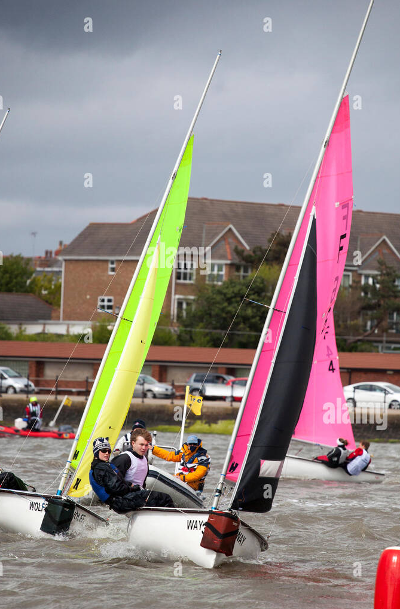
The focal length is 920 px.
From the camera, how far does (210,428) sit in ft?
118

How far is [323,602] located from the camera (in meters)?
9.81

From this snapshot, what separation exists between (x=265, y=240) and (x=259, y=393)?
5103cm

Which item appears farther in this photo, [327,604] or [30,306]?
[30,306]

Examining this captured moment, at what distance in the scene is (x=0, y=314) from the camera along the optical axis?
64227 mm

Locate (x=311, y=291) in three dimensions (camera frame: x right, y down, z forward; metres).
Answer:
(1.36, -0.16, 11.23)

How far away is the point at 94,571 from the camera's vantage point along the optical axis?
1079 cm

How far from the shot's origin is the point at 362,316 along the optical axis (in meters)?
59.3

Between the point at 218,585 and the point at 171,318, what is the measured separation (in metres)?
47.2

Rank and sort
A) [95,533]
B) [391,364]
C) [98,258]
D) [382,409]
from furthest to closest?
[98,258] > [391,364] > [382,409] > [95,533]

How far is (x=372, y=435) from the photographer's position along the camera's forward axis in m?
36.2

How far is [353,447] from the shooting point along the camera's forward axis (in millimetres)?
22883

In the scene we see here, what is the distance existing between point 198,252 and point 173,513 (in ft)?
156

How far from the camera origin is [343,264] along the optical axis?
44.5 feet

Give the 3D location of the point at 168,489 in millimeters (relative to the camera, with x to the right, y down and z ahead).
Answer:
(-423, 2457, 12333)

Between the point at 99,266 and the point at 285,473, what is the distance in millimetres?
40377

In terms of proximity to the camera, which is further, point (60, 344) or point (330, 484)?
point (60, 344)

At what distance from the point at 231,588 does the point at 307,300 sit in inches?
135

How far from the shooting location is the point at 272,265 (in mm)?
55798

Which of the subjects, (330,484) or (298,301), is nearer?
(298,301)

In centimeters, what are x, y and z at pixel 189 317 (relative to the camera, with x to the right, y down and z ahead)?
(-61, 77, 5259)

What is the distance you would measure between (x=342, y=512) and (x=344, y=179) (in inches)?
271

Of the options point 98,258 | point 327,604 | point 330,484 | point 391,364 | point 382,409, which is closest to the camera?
point 327,604
